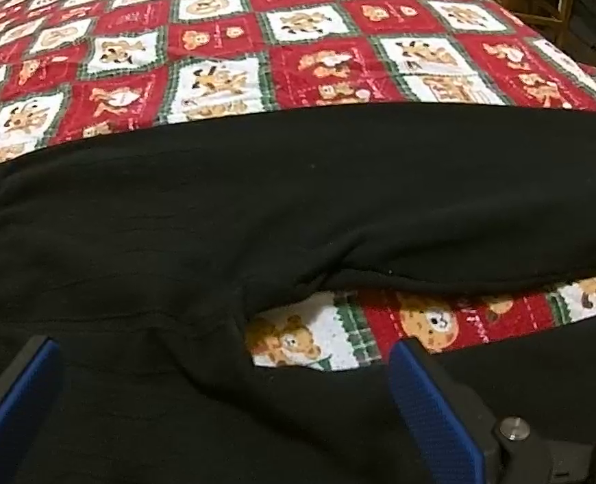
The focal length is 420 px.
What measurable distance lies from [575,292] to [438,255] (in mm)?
89

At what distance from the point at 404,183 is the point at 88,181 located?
7.90 inches

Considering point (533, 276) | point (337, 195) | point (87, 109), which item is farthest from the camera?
point (87, 109)

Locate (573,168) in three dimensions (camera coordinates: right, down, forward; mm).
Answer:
(193, -47, 241)

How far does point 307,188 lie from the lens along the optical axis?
0.239m

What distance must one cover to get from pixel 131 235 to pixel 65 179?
0.260ft

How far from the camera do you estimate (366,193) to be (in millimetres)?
237

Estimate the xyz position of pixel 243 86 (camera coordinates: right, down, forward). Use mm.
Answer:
(-41, -125, 320)

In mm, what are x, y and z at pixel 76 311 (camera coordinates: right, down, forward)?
(-110, 37, 189)

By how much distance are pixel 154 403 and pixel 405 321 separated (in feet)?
0.401

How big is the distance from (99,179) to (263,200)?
0.112 m

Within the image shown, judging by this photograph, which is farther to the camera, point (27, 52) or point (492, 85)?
point (27, 52)

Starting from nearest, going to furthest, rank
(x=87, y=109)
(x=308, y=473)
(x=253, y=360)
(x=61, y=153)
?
(x=308, y=473) < (x=253, y=360) < (x=61, y=153) < (x=87, y=109)

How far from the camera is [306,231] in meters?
0.220

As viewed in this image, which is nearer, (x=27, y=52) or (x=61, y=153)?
(x=61, y=153)

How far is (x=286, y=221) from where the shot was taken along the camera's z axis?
0.734 feet

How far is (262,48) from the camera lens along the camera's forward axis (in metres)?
0.362

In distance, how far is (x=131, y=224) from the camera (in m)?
0.227

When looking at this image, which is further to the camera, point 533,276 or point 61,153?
point 61,153

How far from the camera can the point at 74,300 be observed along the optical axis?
0.629ft

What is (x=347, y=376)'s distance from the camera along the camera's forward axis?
0.170m

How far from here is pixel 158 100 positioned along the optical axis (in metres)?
0.320

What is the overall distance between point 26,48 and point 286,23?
33.1cm
